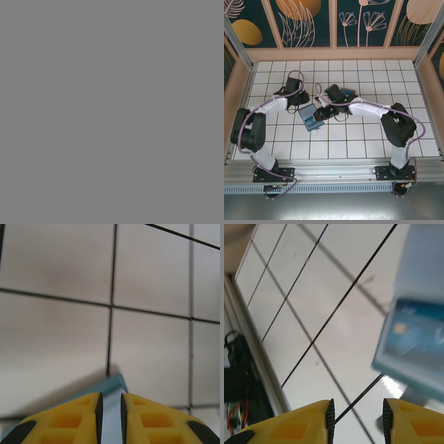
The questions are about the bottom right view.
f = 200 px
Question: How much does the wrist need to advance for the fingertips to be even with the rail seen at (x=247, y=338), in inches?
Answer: Looks like 11.0 inches.

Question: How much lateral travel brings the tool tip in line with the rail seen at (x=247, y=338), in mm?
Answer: 212 millimeters left, roughly.

